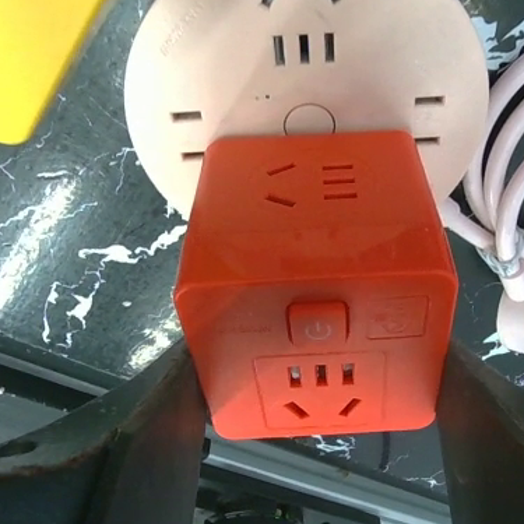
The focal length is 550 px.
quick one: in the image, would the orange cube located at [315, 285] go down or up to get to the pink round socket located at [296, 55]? up
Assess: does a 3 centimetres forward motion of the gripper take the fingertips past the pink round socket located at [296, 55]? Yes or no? no
